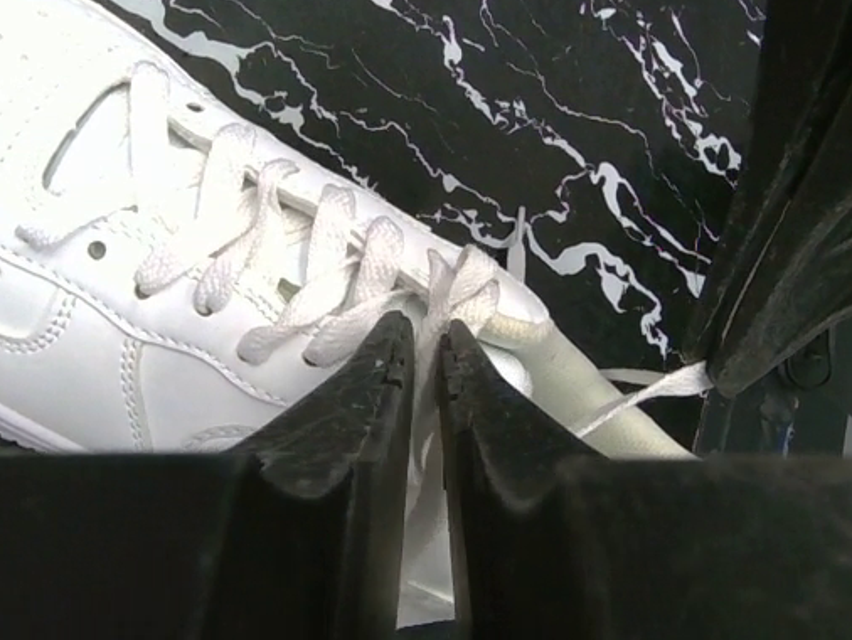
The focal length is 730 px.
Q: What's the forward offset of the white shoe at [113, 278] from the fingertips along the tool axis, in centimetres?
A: 1.1 centimetres
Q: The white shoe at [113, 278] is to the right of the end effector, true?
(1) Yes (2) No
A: (2) No
